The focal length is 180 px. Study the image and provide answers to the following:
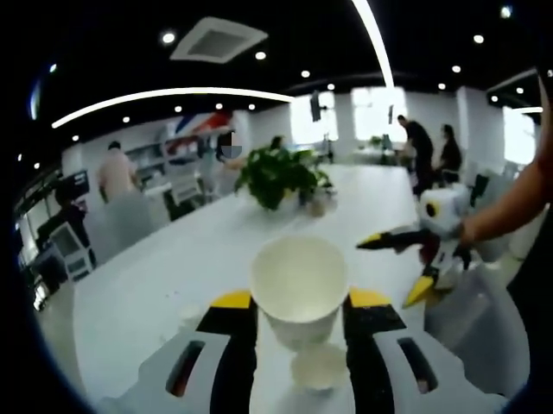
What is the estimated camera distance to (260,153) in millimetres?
754

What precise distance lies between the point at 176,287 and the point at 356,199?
87.2 centimetres

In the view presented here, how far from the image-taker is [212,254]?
22.99 inches

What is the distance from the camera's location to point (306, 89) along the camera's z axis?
506.9cm

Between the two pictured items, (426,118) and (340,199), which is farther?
(426,118)

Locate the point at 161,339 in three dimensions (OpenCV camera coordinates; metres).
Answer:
(-0.307, 0.290, 0.257)

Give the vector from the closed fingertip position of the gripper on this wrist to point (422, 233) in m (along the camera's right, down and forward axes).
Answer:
(0.222, -0.015, 0.139)

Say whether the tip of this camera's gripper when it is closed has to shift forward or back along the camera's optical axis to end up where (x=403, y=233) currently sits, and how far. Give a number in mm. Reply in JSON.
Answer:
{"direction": "forward", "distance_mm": 161}

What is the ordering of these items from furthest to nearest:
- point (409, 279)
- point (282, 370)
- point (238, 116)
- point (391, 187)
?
point (238, 116)
point (391, 187)
point (409, 279)
point (282, 370)

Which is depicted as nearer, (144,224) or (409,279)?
(409,279)

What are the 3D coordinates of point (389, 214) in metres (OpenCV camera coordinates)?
(0.399, 0.007, 0.712)

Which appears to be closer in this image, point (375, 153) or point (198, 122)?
point (375, 153)

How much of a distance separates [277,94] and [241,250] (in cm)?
568.6

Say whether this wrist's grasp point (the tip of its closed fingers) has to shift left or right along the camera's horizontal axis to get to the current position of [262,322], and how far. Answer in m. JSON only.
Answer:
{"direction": "left", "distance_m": 0.066}

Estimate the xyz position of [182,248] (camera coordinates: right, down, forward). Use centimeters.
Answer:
(-45.4, 14.6, 63.4)

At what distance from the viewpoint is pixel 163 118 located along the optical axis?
3656 millimetres

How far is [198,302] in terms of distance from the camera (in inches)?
15.09

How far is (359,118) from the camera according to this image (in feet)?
15.742

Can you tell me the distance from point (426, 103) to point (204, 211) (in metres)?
5.838

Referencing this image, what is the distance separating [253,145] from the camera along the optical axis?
21.970 ft

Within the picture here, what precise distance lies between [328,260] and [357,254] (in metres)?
0.431

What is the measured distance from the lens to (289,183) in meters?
0.720

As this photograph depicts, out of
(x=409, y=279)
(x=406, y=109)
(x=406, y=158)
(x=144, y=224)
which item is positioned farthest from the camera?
(x=406, y=109)

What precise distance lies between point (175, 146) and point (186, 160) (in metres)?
0.556

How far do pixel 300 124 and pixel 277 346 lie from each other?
6.346m

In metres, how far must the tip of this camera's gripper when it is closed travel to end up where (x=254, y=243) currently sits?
0.532

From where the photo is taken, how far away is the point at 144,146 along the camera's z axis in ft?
11.034
